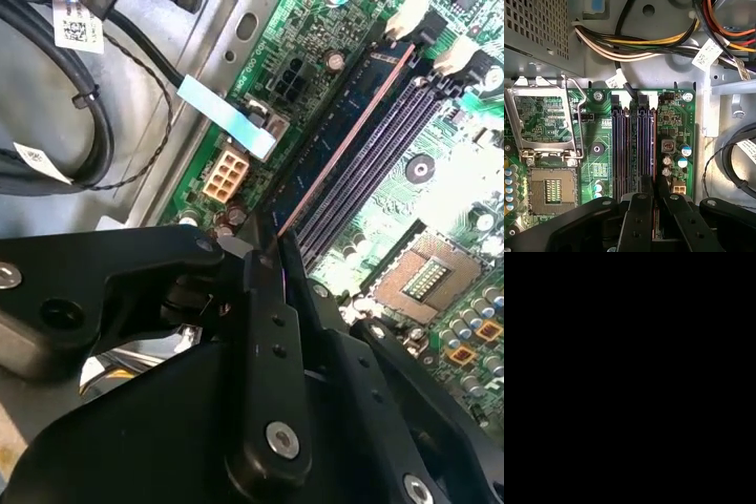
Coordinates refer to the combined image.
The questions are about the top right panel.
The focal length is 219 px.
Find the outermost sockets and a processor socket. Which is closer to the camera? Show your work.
Outermost sockets: at (649, 144), depth: about 16.1 cm
Processor socket: at (550, 188), depth: about 18.2 cm
Comparison: 16.1 < 18.2
Closer to the camera: outermost sockets
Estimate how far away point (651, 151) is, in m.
0.161
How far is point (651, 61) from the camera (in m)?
0.181
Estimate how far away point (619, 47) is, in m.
0.171
